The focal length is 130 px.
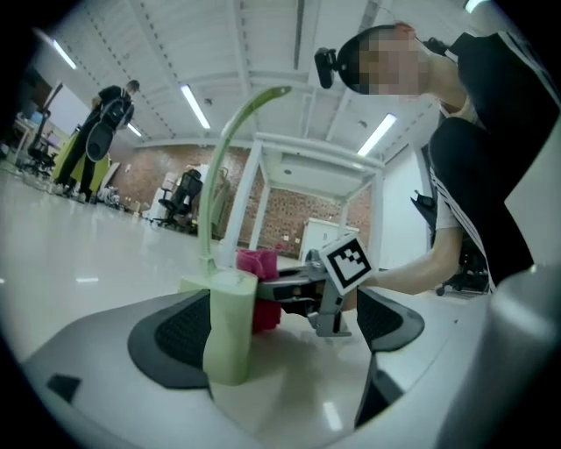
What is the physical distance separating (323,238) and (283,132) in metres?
2.782

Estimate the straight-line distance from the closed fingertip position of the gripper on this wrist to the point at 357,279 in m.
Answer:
0.099

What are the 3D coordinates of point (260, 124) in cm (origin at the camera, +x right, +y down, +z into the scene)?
(-63.0, -251.0, 282.1)

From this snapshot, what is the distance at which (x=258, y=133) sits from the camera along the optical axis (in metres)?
0.675

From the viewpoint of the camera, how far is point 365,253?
16.4 centimetres

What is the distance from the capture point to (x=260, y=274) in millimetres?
202

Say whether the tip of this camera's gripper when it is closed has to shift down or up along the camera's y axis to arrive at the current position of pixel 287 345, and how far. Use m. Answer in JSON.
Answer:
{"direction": "down", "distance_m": 0.184}

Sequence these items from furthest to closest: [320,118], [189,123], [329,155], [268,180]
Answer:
[189,123]
[320,118]
[268,180]
[329,155]

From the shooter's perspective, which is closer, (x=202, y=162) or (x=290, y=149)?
(x=290, y=149)

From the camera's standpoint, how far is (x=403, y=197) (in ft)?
7.234

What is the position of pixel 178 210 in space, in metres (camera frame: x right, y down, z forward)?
(-1.839, -0.244, 1.896)

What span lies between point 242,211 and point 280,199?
238.4 centimetres

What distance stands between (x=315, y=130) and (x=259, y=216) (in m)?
2.793

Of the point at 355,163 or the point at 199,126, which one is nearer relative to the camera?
the point at 355,163

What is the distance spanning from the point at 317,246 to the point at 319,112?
2766 mm

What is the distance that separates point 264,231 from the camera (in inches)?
111.45

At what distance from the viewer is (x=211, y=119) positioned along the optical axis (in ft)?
8.874

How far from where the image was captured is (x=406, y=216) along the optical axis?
2.087 metres

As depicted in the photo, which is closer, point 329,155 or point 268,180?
point 329,155

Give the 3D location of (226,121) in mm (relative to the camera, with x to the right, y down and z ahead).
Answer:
(-1546, -2683, 2769)

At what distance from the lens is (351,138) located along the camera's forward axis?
2662mm

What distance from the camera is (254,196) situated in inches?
116.34

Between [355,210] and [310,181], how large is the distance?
2539 mm

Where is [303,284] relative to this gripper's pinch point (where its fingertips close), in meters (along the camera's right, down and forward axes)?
(0.017, 0.032, 0.068)

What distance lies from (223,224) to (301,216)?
175.6 centimetres

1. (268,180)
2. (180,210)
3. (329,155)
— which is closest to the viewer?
(329,155)

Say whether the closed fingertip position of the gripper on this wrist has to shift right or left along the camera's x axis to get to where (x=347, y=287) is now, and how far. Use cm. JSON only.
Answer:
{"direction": "right", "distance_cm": 7.1}
